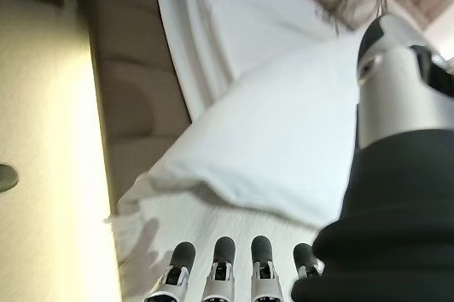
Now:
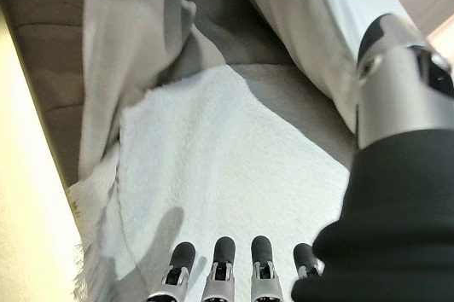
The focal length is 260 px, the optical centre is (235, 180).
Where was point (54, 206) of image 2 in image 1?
[92, 216]
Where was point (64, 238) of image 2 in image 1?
[94, 248]
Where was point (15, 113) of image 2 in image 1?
[79, 126]
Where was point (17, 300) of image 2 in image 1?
[41, 300]
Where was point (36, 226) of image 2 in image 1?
[73, 232]
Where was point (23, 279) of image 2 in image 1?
[51, 280]
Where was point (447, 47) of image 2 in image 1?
out of view
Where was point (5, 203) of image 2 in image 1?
[52, 206]
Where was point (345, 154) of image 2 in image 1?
hidden
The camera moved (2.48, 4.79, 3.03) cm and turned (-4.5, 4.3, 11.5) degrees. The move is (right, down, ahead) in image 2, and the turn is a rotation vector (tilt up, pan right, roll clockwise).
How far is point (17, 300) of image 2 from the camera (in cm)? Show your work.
Match in image 1: (41, 300)
Lens distortion: small
With the camera's turn undone = (41, 300) rotated by (4.5, -4.3, -11.5) degrees = (45, 320)
Disparity in x = 45 − 17 = 28 px
Pixels from centre = 45 − 235 = -190 px
Depth = (focal length × move right − pixels from centre × move ahead) / disparity = (260 × 2.48 − (-190) × 3.03) / 28 = (644.8 − (-575.7)) / 28 = 1220.5 / 28 = 43.6 cm
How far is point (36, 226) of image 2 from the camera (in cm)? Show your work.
Match in image 1: (73, 232)
Lens distortion: small
With the camera's turn undone = (73, 232) rotated by (4.5, -4.3, -11.5) degrees = (60, 247)
Disparity in x = 60 − 36 = 24 px
Pixels from centre = 60 − 235 = -175 px
Depth = (focal length × move right − pixels from centre × move ahead) / disparity = (260 × 2.48 − (-175) × 3.03) / 24 = (644.8 − (-530.25)) / 24 = 1175.05 / 24 = 49.0 cm
